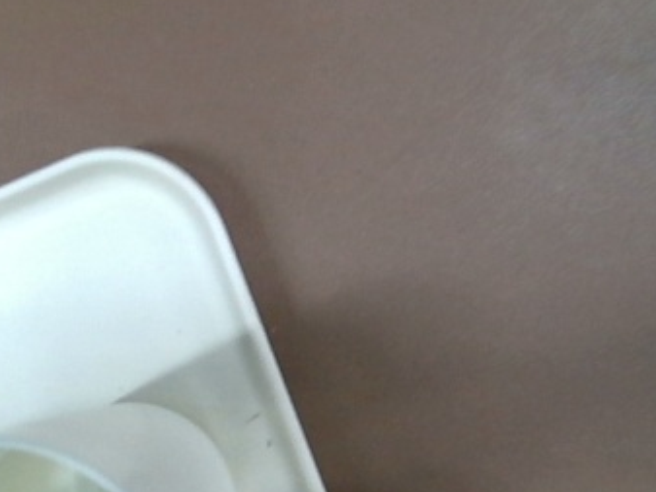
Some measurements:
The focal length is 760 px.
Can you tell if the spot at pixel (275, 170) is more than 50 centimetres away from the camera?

no

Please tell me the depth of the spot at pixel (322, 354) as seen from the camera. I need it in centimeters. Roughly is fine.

The spot at pixel (322, 354) sits about 21 centimetres away.

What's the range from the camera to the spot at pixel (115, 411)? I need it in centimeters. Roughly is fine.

Looks like 20 centimetres.

